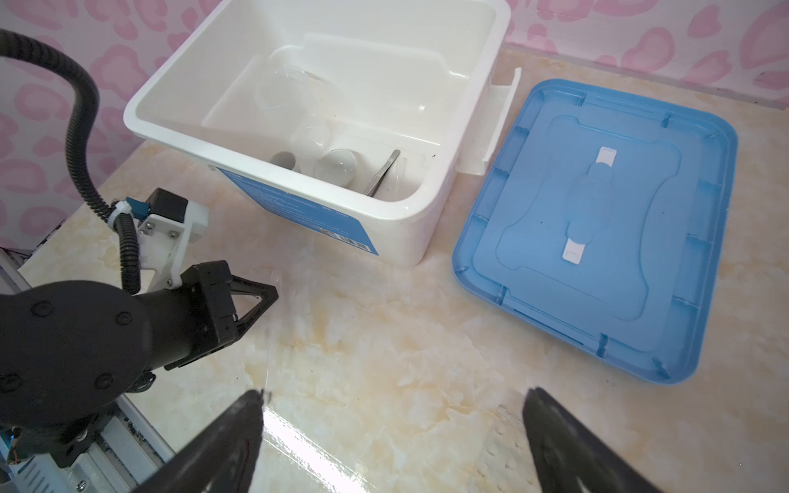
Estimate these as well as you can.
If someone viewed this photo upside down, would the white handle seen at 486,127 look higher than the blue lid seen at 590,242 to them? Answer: no
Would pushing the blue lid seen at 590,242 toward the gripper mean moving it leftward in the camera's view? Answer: yes
